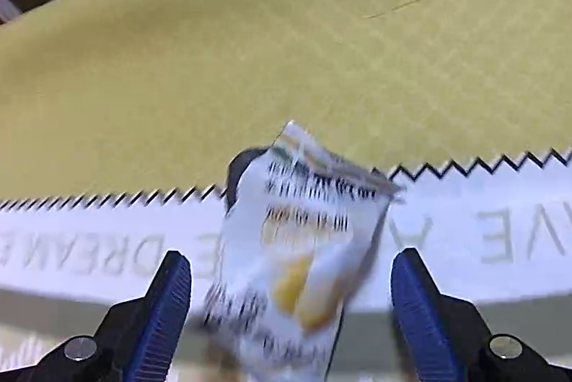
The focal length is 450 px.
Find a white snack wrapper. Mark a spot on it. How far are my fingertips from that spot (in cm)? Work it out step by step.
Where the fingertips would meet: at (290, 275), depth: about 12.9 cm
White snack wrapper: at (301, 227), depth: about 15.5 cm
Forward = object depth - fingertip depth = 15.5 - 12.9 = 2.6 cm
Right of the fingertips: about 0.4 cm
Down from the fingertips: about -1.0 cm
Total distance = sqrt(forward^2 + right^2 + down^2) = sqrt(2.6^2 + 0.4^2 + (-1.0)^2) = 2.8 cm
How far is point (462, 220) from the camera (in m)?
0.162
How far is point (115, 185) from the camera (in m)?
0.229
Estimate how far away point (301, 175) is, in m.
0.160
